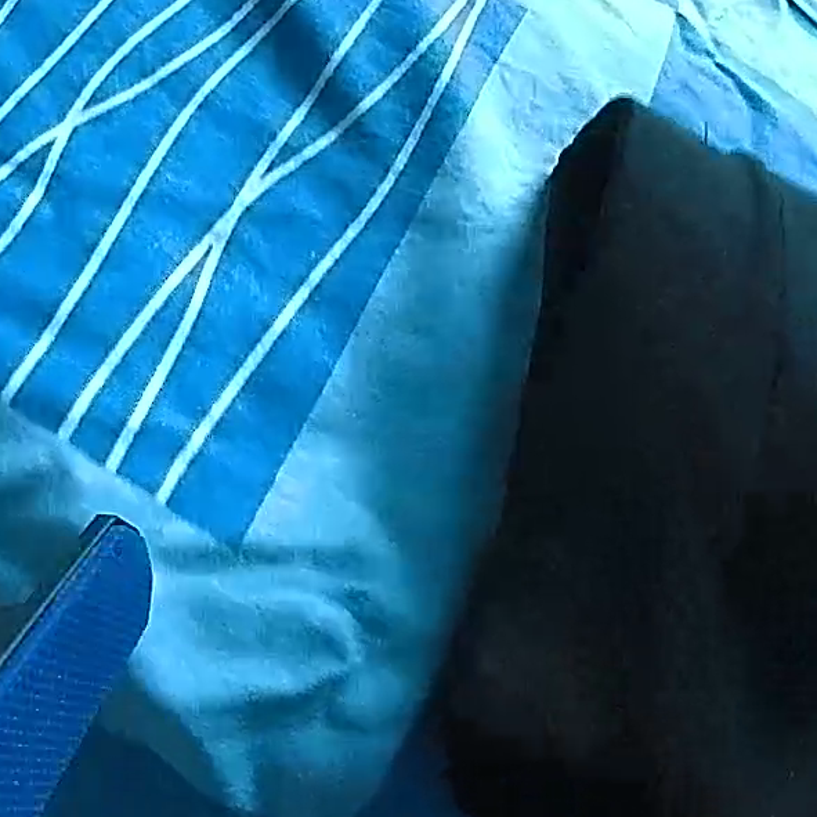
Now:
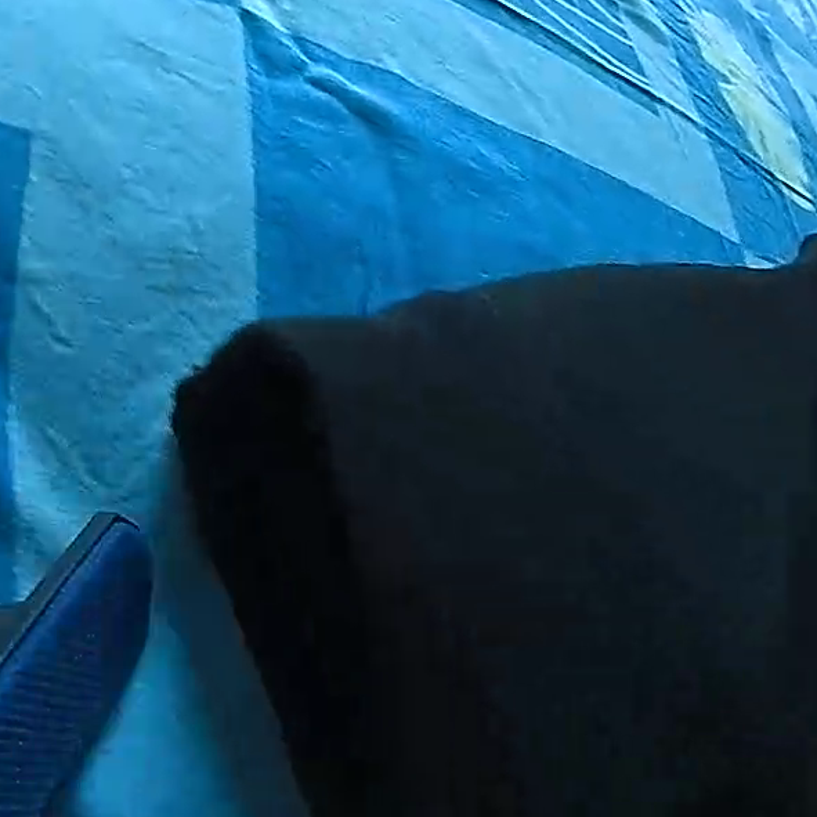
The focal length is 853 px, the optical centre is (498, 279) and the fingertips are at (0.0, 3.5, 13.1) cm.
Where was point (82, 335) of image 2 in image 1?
[525, 104]
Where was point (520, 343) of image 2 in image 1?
[792, 237]
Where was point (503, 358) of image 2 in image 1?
[777, 240]
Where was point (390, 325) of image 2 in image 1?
[704, 158]
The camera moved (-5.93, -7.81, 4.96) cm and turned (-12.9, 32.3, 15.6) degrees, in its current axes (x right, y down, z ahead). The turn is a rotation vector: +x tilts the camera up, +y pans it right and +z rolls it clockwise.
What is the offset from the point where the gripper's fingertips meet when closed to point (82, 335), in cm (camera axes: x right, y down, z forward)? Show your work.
Same point in image 1: (525, 104)
Lens distortion: significant, but it mostly cancels in the depth
Without the rotation = (525, 104) rotated by (12.9, -32.3, -15.6) degrees = (-121, -90)
Parallax in y = -90 - 335 = -425 px
Pixels from centre = -90 - 279 = -369 px
Depth = (focal length * move down - pixels from centre * move ahead) / parallax = (853 * (-7.81) - (-369) * 4.96) / (-425) = (-6661.93 - (-1830.24)) / (-425) = -4831.69 / (-425) = 11.4 cm
Right of the camera ~ -6.1 cm
Down from the camera ~ 0.8 cm
From the fingertips = (right, down, depth) - fingertips = (-6.1, 0.8, 11.4) - (0.0, 3.5, 13.1) = (-6.1, -2.7, -1.7) cm
Would the fingertips close on that exact spot? no
